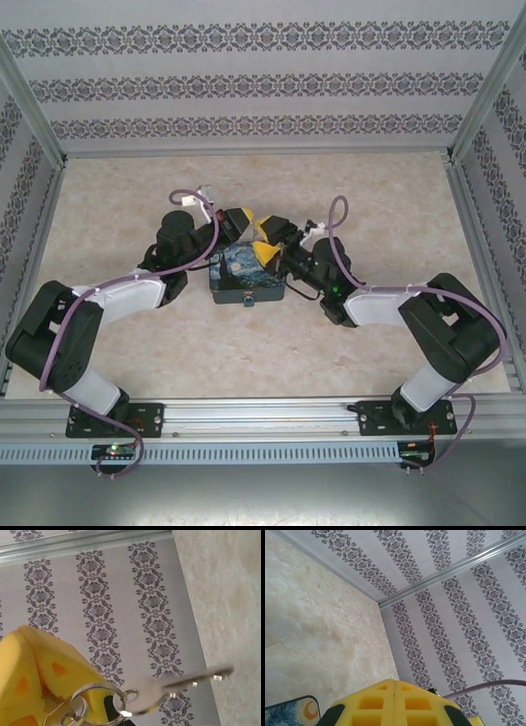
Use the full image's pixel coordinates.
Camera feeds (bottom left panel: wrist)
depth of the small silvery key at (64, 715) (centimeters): 10.0
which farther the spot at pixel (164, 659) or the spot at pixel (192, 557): spot at pixel (164, 659)
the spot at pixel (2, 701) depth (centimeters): 9.1
